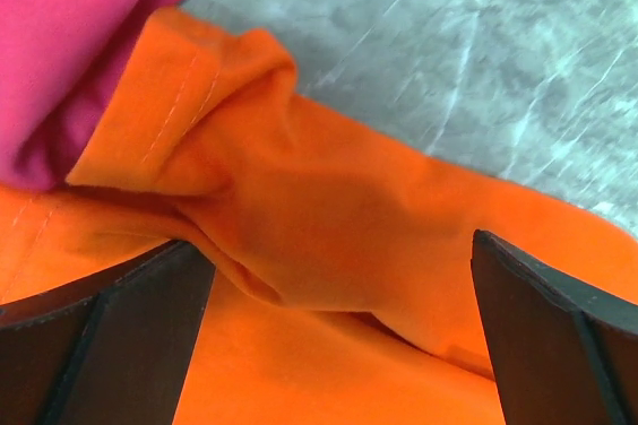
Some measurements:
(1) Distance between end-effector fingertips and the orange cloth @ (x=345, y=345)?
Solution: 5.4 cm
